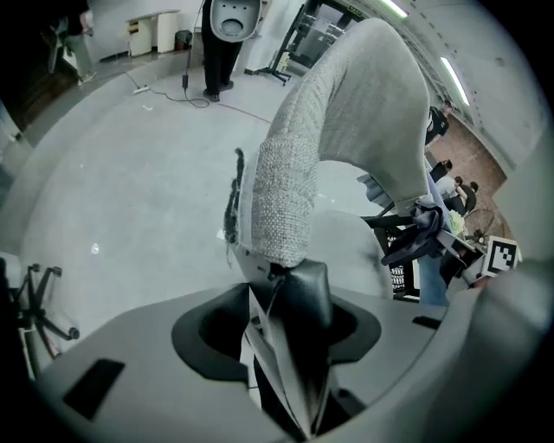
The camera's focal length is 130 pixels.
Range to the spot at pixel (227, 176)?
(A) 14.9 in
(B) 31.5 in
B
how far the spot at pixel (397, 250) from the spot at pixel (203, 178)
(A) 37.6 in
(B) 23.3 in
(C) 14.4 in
A
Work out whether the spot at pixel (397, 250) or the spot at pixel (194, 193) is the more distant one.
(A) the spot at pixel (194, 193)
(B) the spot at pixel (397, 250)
A
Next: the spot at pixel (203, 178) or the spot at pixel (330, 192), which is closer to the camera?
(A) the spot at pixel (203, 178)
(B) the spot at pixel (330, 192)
A
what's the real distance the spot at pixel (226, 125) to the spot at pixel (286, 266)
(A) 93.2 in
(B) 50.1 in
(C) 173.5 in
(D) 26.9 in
B
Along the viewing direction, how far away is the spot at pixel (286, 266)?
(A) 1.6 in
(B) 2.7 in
B
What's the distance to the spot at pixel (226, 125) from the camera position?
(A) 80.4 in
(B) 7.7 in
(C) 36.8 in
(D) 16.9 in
C
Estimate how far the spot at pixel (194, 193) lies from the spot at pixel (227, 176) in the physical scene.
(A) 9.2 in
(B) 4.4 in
A
